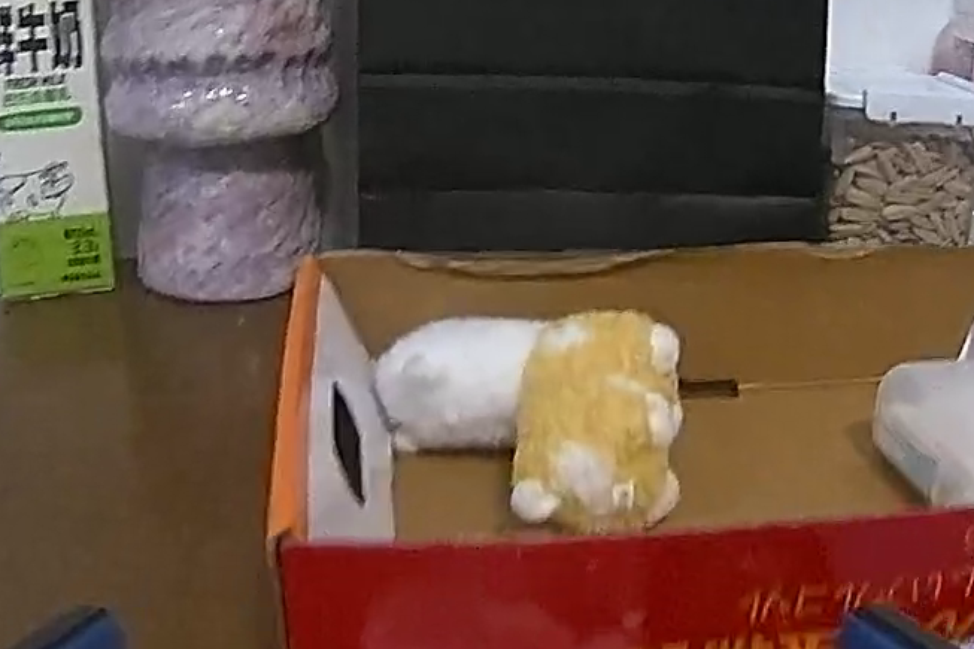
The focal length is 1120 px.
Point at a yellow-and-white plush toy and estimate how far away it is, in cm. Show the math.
Pixel: (603, 375)
Edge pixels: (518, 420), (680, 423)
Size in the image = √((680 - 518)² + (423 - 420)²) = 162 px
Real size ≈ 5.7 cm
Distance from the camera = focal length · real size / size in the image = 1120 · 5.7 / 162 = 39.4 cm
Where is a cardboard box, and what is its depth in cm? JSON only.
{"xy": [419, 604], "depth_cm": 27.1}
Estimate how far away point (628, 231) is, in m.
0.614
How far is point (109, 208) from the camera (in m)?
0.636
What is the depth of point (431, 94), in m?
0.586
